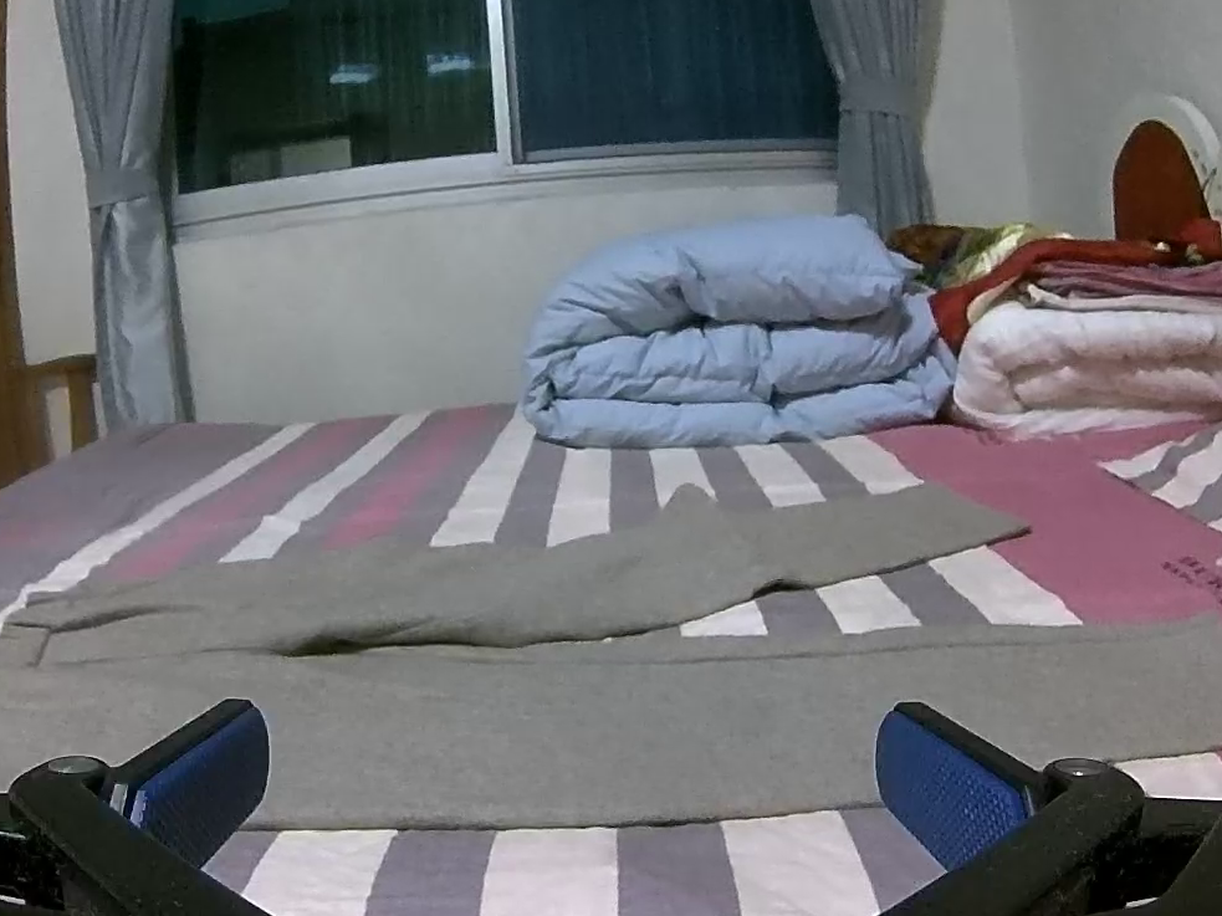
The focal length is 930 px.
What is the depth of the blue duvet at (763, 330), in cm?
120.9
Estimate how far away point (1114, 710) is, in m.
0.44
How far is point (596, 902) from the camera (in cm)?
34.9
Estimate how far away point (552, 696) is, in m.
0.53
